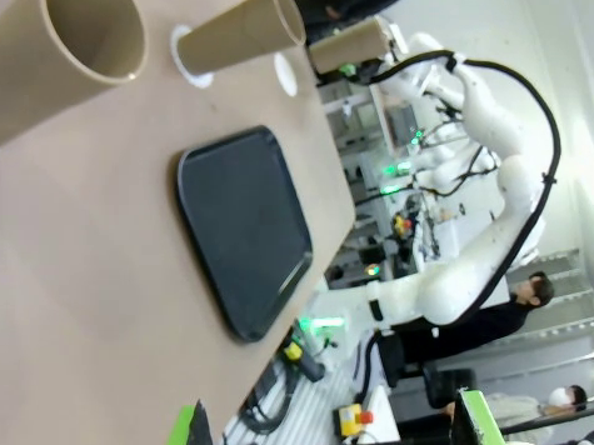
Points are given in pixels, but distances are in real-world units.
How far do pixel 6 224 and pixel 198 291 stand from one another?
253 mm

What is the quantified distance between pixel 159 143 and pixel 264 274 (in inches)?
10.20

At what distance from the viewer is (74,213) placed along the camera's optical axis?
373mm

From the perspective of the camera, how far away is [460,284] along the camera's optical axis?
0.97 metres

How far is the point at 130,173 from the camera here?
45.5 centimetres

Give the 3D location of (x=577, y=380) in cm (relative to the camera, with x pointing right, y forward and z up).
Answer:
(246.0, 329.4, -134.6)

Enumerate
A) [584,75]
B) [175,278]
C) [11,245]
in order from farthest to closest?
[584,75] → [175,278] → [11,245]

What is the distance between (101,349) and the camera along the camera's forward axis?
36.4 cm

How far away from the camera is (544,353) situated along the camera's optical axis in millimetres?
3689

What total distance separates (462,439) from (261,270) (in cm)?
57.1

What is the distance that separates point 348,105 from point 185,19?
186.1 cm

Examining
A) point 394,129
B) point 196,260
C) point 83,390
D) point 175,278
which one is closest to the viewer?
point 83,390

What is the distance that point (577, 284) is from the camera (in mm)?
4272

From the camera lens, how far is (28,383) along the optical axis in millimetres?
285

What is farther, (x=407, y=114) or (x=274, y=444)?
(x=407, y=114)

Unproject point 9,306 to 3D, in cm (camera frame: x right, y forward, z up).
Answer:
(-21.5, 29.0, -6.0)

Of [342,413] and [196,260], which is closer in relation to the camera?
[196,260]

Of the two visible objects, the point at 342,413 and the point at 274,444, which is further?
the point at 342,413

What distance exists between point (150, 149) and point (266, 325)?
0.925ft

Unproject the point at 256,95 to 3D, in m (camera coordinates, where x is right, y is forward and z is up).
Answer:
(-0.072, 0.801, 0.229)

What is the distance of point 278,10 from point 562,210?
5.02 meters

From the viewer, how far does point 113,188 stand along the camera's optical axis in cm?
42.7

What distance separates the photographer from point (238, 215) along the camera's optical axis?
0.64m
